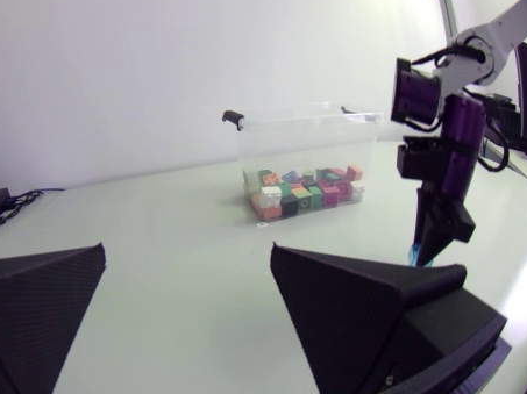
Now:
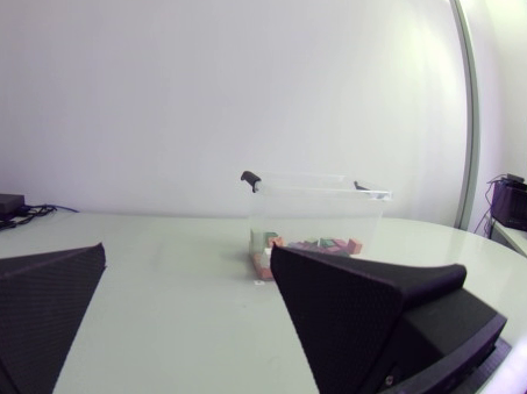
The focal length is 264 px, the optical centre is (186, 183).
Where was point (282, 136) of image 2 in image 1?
[257, 71]
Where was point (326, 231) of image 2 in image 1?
[321, 161]
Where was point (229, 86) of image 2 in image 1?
[193, 29]
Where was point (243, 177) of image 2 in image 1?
[225, 117]
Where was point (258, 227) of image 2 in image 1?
[250, 166]
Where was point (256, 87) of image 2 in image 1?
[222, 25]
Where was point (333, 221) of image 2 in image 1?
[327, 149]
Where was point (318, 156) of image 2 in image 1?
[298, 86]
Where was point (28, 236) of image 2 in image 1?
[20, 229]
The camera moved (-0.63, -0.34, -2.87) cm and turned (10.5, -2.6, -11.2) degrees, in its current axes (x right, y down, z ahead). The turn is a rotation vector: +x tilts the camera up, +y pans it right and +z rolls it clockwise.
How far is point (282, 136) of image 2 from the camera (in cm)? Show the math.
Same point in image 1: (257, 71)
Lens distortion: too large to triangulate
Estimated depth ≈ 77.7 cm
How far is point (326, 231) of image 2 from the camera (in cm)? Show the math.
Same point in image 1: (321, 161)
Lens distortion: too large to triangulate
Estimated depth ≈ 41.3 cm
